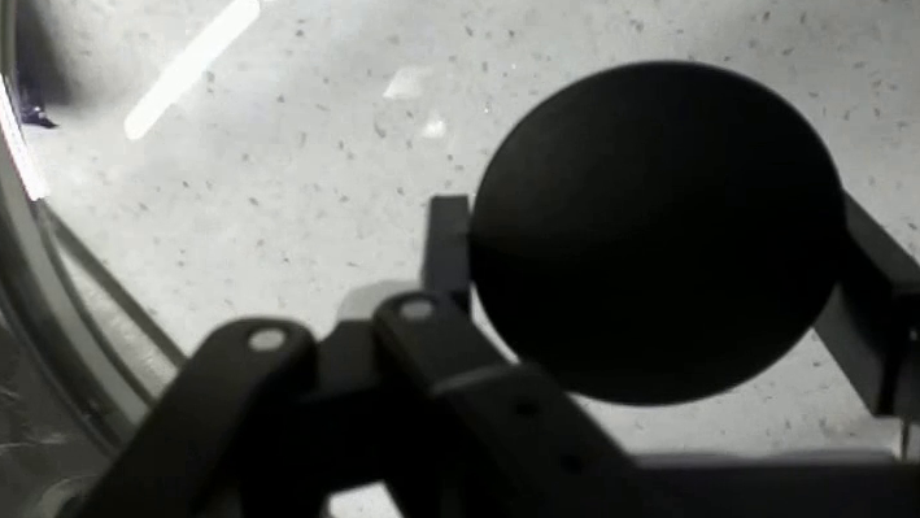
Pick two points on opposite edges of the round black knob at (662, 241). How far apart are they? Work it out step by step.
Actual size ≈ 5.4 cm
Opposite edges: (572, 83), (743, 381)
Size in pixels = √((743 − 572)² + (381 − 83)²) = 344 px
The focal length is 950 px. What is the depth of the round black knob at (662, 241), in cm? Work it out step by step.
Distance = focal length × actual size ÷ size in pixels = 950 × 5.4 ÷ 344 = 14.9 cm
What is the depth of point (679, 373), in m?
0.15
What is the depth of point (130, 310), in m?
0.32
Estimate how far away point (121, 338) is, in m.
0.32
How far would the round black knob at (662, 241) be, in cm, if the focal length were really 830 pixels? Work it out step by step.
Distance = focal length × actual size ÷ size in pixels = 830 × 5.4 ÷ 344 = 13.0 cm
